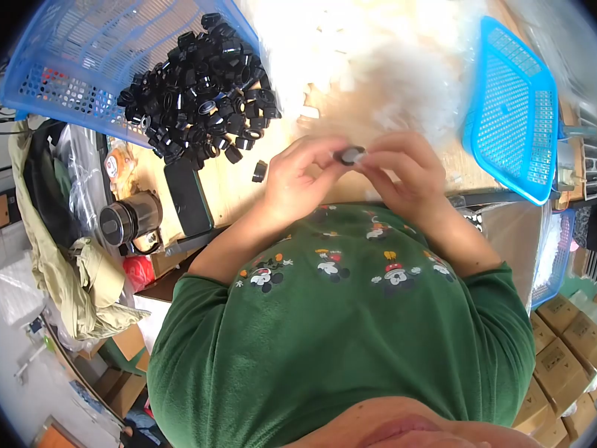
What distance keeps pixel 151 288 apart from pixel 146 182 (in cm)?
31.6

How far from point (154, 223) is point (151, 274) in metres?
0.199

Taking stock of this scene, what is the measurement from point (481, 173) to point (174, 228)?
67.1cm

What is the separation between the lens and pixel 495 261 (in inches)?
9.61

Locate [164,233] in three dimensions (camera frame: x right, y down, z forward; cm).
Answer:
(-30.9, 1.8, 46.4)

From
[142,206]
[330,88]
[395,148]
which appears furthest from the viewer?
[142,206]

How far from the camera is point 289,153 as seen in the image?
0.766 feet

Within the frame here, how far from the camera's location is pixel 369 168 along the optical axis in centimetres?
22.0

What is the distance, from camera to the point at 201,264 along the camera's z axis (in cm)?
31.2

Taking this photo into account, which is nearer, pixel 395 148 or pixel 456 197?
pixel 395 148

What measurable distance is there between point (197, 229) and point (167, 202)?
98 mm

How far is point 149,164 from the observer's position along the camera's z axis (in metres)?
0.418

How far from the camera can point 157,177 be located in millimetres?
424

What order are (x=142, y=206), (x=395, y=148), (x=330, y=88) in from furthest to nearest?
(x=142, y=206), (x=330, y=88), (x=395, y=148)

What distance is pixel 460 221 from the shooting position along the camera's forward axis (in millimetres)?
242

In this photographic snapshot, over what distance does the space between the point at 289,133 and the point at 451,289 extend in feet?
1.098

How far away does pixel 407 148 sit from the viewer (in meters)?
0.189

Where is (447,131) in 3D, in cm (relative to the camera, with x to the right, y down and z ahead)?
(26.6, -17.2, 32.5)

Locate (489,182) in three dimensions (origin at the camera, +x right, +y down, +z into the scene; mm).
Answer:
(404, -97, 356)

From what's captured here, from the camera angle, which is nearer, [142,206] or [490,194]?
[490,194]

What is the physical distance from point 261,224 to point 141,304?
85.3 cm

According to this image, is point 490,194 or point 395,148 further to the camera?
point 490,194

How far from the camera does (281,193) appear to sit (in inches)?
9.86
